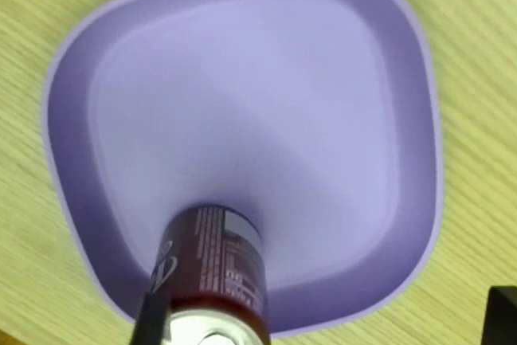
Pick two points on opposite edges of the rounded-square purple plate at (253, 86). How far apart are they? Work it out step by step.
Physical size ~ 18.6 cm
Edges: (47, 151), (441, 151)
Size in pixels = 441 - 47 = 394 px
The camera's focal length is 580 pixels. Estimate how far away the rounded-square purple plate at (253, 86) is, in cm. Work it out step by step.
Depth = focal length * physical size / size in pixels = 580 * 18.6 / 394 = 27.4 cm
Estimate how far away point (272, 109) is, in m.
0.294
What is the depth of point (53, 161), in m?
0.279
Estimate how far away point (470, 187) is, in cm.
31.1
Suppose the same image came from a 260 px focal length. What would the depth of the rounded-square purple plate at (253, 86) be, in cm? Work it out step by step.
Depth = focal length * physical size / size in pixels = 260 * 18.6 / 394 = 12.3 cm
